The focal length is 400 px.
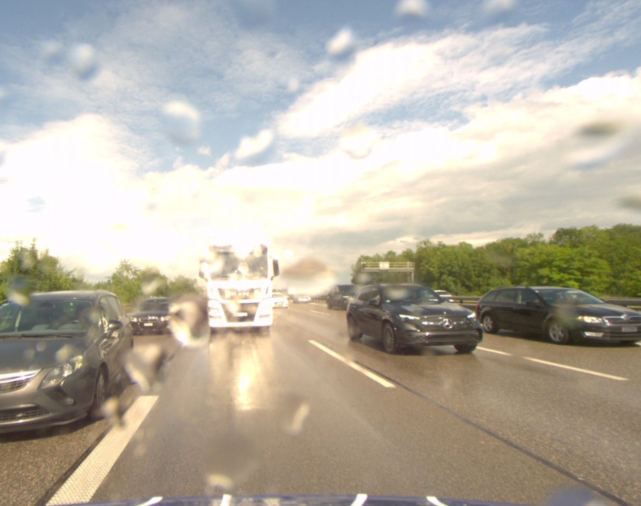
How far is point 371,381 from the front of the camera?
7.28 meters

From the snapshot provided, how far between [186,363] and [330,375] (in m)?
3.40

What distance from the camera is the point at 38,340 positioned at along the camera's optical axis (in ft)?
14.5

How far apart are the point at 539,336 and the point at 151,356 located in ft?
33.2

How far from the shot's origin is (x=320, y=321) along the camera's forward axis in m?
20.6

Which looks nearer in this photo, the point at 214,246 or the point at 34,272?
the point at 214,246

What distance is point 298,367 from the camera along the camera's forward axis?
27.9ft

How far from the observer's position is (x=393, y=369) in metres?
8.60

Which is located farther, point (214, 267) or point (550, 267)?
point (550, 267)

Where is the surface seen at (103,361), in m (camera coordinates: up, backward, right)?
(-1.41, -4.66, -2.87)

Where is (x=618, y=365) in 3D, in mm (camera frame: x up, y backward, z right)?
(-2268, -9130, 5572)

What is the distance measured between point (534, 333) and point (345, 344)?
15.9ft

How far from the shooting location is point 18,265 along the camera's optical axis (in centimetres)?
2393

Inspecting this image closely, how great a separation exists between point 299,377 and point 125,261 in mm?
72321

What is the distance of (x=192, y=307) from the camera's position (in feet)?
100

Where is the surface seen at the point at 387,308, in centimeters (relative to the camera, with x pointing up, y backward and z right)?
(-142, -1061, 153)

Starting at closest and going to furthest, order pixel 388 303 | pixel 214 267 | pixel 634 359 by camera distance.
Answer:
1. pixel 634 359
2. pixel 388 303
3. pixel 214 267

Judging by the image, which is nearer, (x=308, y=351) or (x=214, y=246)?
(x=308, y=351)

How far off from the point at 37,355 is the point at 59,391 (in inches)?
24.5

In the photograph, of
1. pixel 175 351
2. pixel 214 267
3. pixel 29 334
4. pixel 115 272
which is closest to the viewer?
pixel 29 334

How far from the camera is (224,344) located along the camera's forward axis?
45.5 ft

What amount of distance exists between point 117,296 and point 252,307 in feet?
125

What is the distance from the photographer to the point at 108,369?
4.82m
